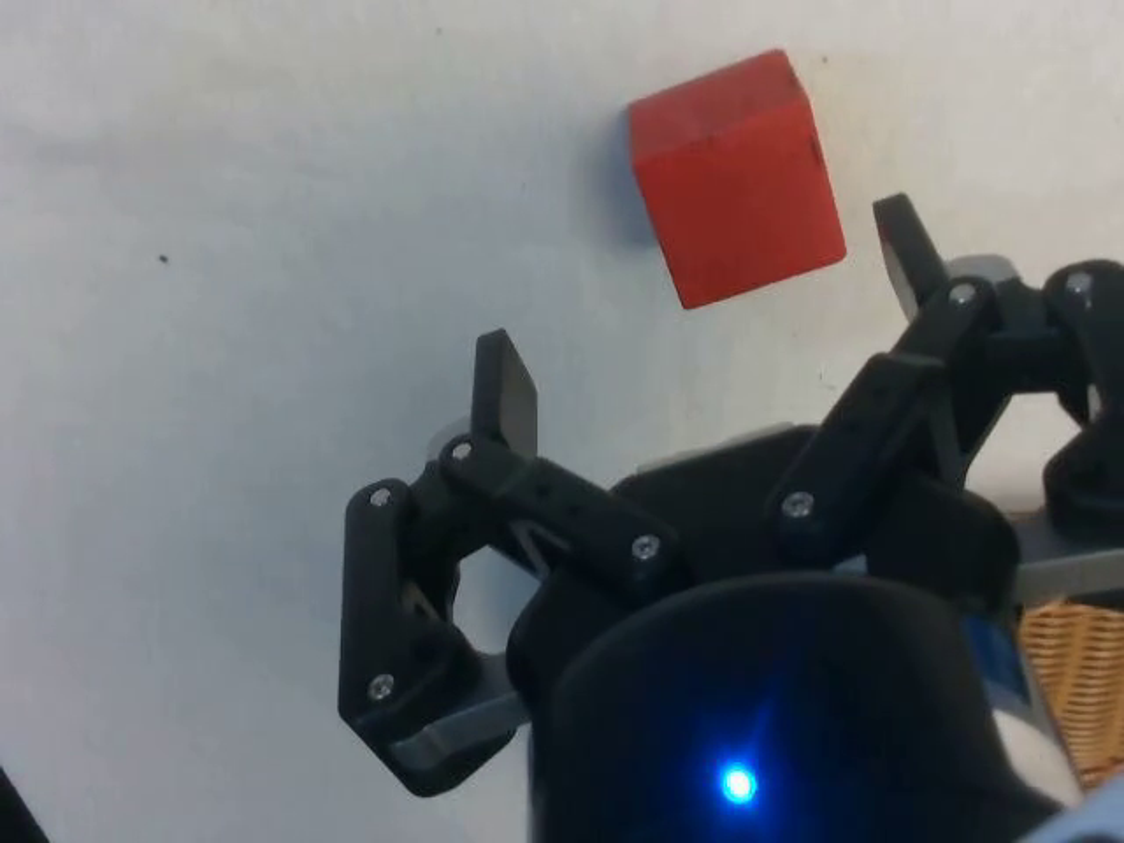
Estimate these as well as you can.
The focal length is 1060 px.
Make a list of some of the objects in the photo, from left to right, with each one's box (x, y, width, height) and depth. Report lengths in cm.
- red cube: [629, 51, 218, 256], 28.5 cm
- wicker basket: [1020, 602, 104, 187], 44.1 cm

